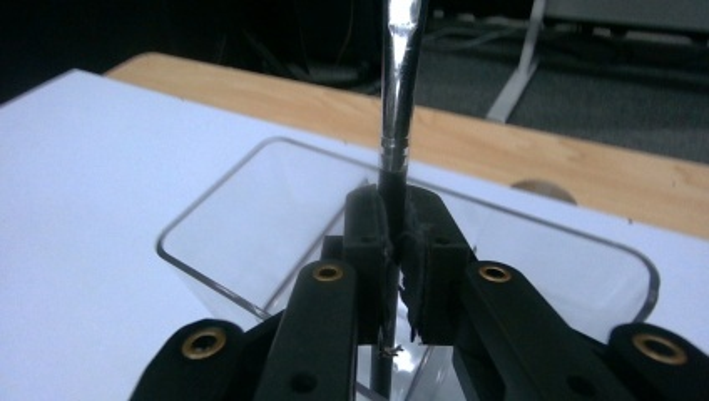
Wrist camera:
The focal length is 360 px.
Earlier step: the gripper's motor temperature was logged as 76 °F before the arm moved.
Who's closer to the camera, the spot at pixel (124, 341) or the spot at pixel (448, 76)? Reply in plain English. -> The spot at pixel (124, 341) is nearer.
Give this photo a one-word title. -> Grasp
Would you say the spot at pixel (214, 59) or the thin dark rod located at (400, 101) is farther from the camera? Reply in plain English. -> Probably the spot at pixel (214, 59).
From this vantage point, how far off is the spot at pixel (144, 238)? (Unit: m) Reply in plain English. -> I'd estimate 0.250 m.
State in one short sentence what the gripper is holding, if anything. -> The gripper is holding a thin, dark rod-like object with a shiny metallic section.
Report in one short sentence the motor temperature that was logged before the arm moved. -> The logged motor temperature was 76 °F.
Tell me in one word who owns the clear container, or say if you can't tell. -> Unknown
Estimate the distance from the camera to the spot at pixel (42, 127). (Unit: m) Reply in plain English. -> Approximately 0.367 m.
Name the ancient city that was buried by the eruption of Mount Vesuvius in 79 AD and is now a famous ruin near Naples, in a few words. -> Pompeii, in Italy
